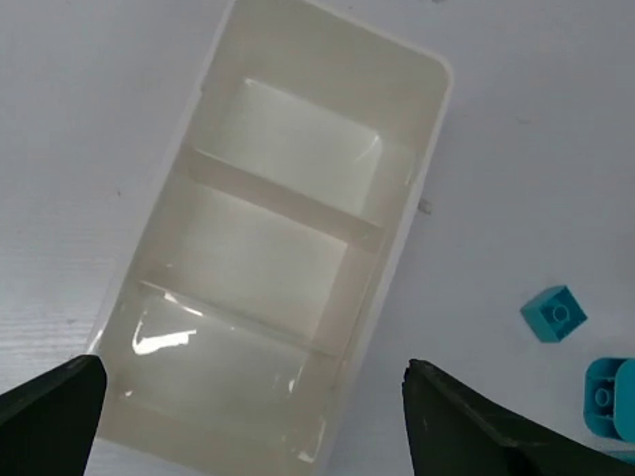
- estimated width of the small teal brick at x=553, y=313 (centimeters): 3.9
